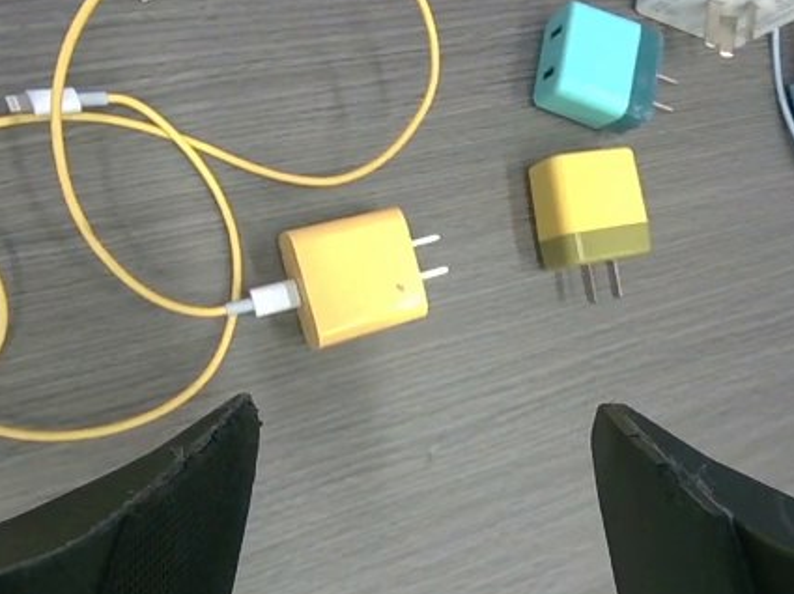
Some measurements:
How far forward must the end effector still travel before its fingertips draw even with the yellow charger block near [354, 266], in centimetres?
9.8 centimetres
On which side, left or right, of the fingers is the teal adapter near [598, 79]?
right
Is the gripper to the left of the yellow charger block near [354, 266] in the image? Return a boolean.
false
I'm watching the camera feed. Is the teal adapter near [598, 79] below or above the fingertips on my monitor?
above
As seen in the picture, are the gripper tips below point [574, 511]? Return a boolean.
false
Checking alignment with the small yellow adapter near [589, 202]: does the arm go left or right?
right
